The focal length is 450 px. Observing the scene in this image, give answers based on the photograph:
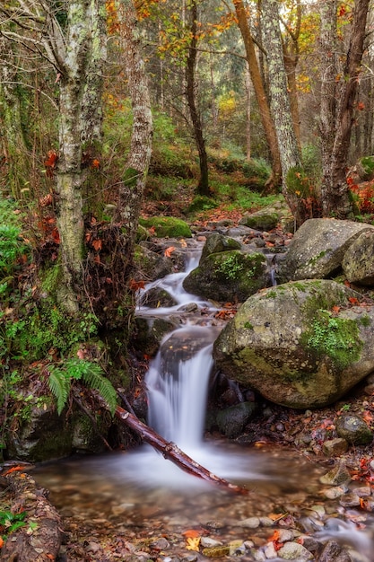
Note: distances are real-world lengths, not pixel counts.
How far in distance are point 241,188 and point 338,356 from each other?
1399 cm

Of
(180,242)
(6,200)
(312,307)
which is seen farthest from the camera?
(180,242)

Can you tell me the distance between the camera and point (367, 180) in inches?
542

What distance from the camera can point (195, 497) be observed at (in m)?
4.20

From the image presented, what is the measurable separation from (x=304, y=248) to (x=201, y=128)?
29.1ft

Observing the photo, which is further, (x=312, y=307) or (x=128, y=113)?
(x=128, y=113)

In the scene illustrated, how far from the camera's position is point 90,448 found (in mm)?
5051

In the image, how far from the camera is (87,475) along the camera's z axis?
468cm

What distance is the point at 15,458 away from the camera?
4809 mm

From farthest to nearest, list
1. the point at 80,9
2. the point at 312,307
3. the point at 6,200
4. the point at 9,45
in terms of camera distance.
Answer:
the point at 9,45 > the point at 6,200 > the point at 312,307 > the point at 80,9

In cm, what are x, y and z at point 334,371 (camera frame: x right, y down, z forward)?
(168, 103, 513)

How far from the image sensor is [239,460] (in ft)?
16.4

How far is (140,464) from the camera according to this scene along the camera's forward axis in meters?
4.98

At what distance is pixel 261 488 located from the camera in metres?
4.33

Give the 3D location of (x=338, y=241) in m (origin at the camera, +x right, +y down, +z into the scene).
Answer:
(2.35, -0.62, 6.95)

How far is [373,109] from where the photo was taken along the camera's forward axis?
1433 cm

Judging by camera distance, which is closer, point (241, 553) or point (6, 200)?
point (241, 553)

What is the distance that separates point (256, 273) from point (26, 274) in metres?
3.88

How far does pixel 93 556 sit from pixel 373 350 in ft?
12.0

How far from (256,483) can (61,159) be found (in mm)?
3941

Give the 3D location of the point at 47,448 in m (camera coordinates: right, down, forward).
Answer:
(-1.52, 1.82, 4.87)

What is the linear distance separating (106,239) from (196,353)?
2.09 meters

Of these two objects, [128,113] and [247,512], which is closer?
[247,512]
